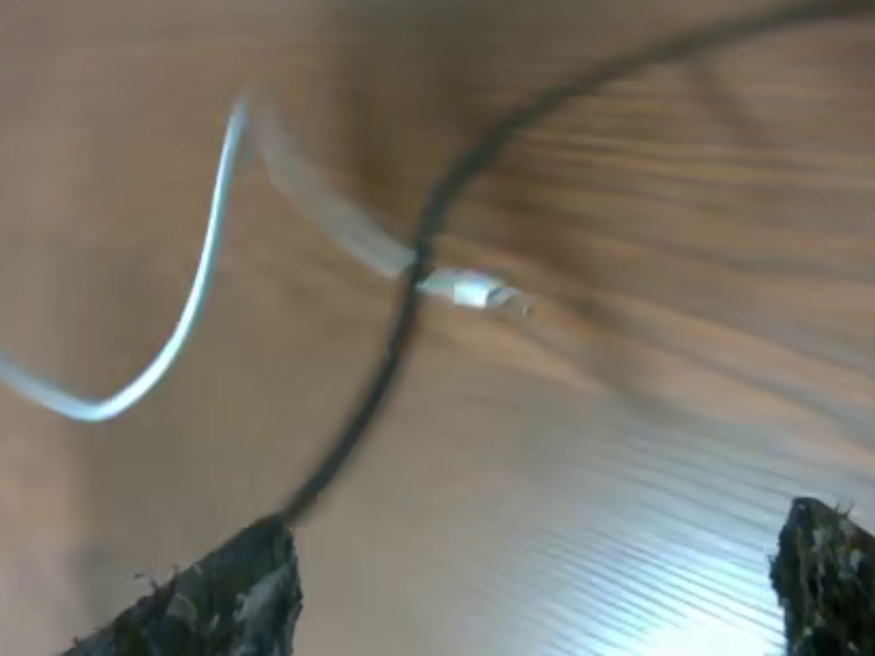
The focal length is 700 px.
Moving straight along its axis, the tool tip reaches the level of the small white plug seen at column 470, row 286 after 20 centimetres.
Taken left-right from the claw, the small white plug seen at column 470, row 286 is located 2 centimetres to the left.
